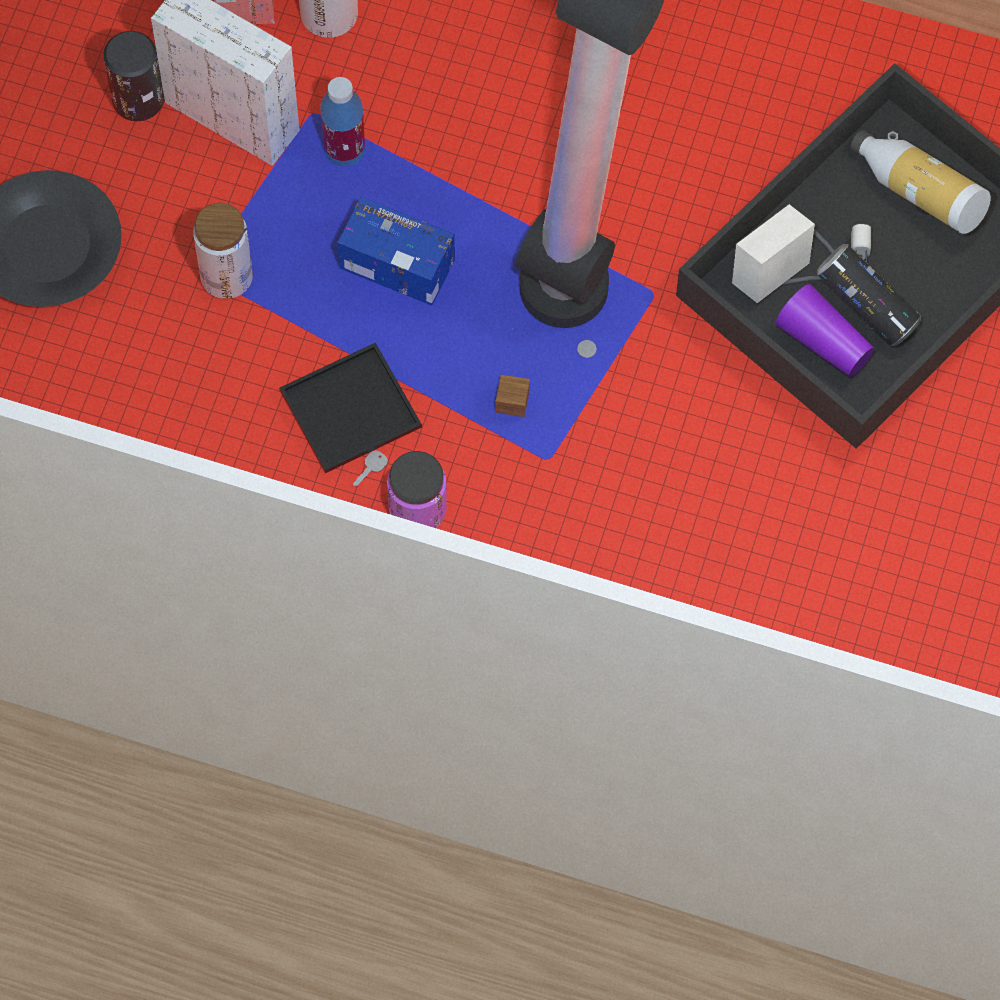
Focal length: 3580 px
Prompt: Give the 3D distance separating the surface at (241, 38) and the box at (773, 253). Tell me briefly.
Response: Around 0.70 meters.

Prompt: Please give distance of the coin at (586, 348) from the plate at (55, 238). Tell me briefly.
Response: About 0.68 meters, straight-line.

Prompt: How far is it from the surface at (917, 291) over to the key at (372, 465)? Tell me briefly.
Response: 0.72 meters or so.

